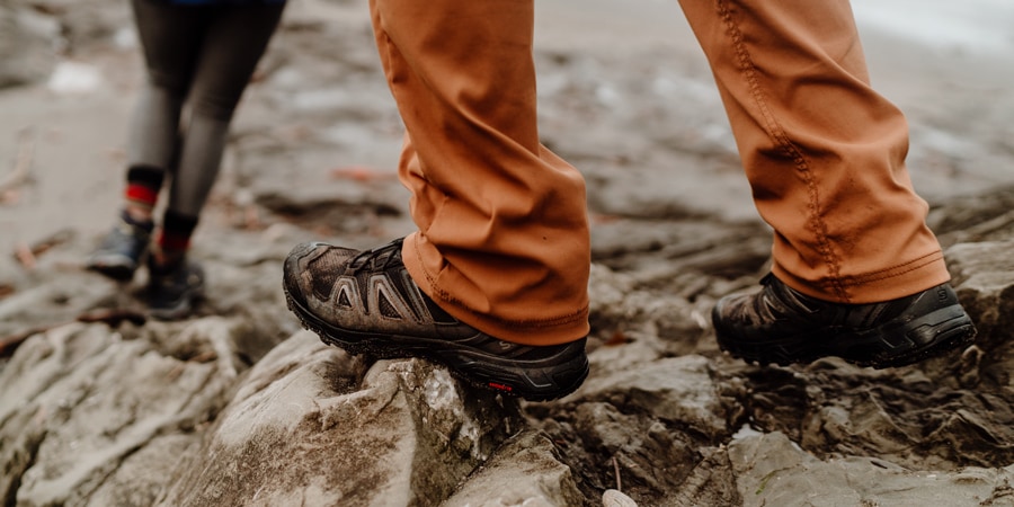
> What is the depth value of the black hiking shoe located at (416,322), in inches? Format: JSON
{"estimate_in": 31.3}
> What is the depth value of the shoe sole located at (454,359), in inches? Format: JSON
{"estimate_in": 31.6}
